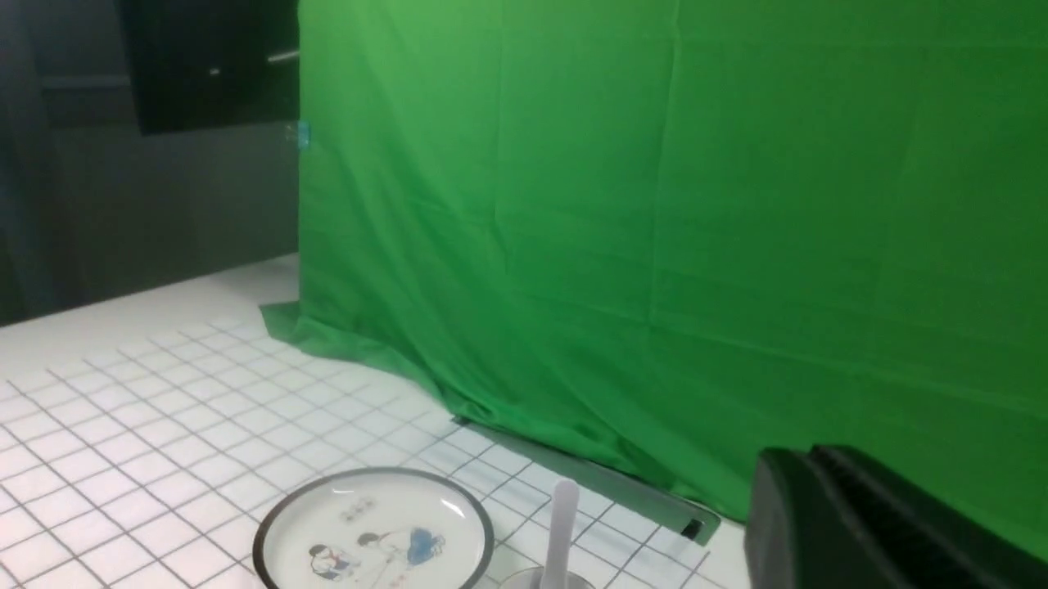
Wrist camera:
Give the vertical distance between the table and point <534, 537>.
0 millimeters
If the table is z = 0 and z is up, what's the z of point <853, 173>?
329 millimeters
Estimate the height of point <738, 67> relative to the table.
395 millimeters
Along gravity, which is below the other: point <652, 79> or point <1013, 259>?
Point <1013, 259>
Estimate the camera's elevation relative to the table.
430 millimeters
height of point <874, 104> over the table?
382 millimeters
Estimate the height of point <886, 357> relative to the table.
192 millimeters
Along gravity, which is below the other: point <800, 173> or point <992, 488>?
Point <992, 488>
